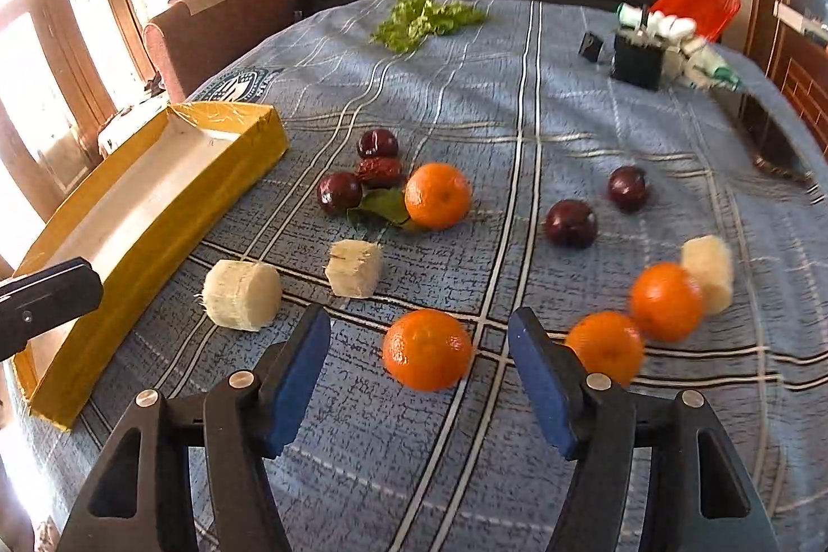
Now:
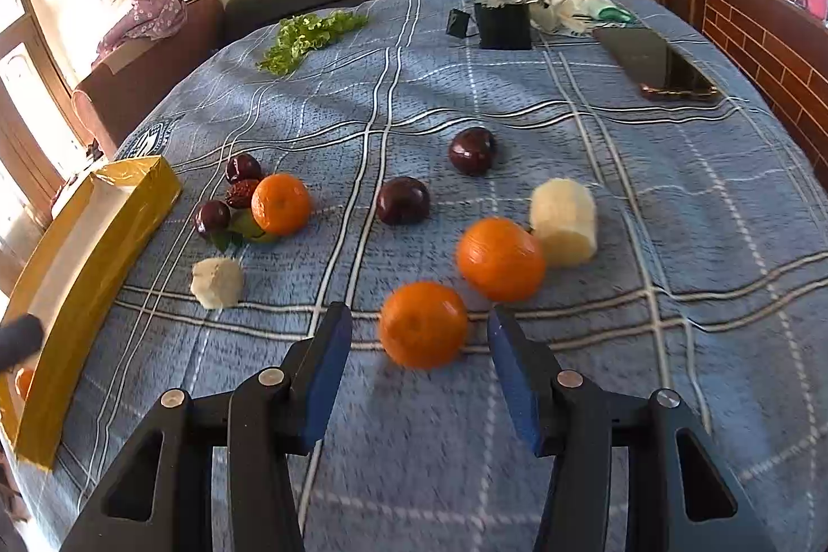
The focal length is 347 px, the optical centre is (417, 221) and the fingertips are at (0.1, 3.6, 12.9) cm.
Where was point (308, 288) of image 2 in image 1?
[469, 296]
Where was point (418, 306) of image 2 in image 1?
[615, 335]
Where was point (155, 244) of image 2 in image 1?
[250, 203]
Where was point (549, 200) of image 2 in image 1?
[706, 254]
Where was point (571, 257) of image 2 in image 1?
[711, 309]
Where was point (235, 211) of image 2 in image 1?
[369, 190]
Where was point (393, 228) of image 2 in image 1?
[555, 247]
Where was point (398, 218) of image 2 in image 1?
[567, 239]
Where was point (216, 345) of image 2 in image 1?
[343, 339]
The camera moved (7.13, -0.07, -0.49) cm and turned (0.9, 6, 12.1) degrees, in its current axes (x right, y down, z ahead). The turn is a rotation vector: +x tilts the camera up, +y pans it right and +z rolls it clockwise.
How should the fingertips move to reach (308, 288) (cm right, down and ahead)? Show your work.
Match in image 1: (469, 296)
Lens distortion: small
With the camera's turn undone = (469, 296) rotated by (-0.9, -6, -12.1) degrees = (448, 292)
Parallax in x = 448 − 308 = 140 px
Pixels from centre = 448 − 417 = 31 px
Depth = (focal length × move right − pixels from centre × move ahead) ÷ parallax = (347 × 7.13 − 31 × (-0.49)) ÷ 140 = (2474.11 − (-15.19)) ÷ 140 = 2489.3 ÷ 140 = 17.8 cm
Right of the camera ≈ -5.9 cm
Down from the camera ≈ 3.6 cm
Offset = (right, down, depth) − fingertips = (-5.9, 3.6, 17.8) − (0.1, 3.6, 12.9) = (-6.0, 0.0, 4.9) cm
If I closed now, would that point be between the fingertips? no
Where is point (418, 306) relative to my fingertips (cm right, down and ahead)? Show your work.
Match in image 1: (615, 335)
Lens distortion: too large to triangulate
Depth by eye ≈ 12.4 cm
Right of the camera = (x − centre x) × depth ÷ focal length = (418 − 417) × 12.4 ÷ 347 = 0.0 cm
Down from the camera = (y − centre y) × depth ÷ focal length = (306 − 221) × 12.4 ÷ 347 = 3.0 cm
Offset = (right, down, depth) − fingertips = (0.0, 3.0, 12.4) − (0.1, 3.6, 12.9) = (-0.1, -0.6, -0.5) cm
If I closed now, would that point be between the fingertips? yes
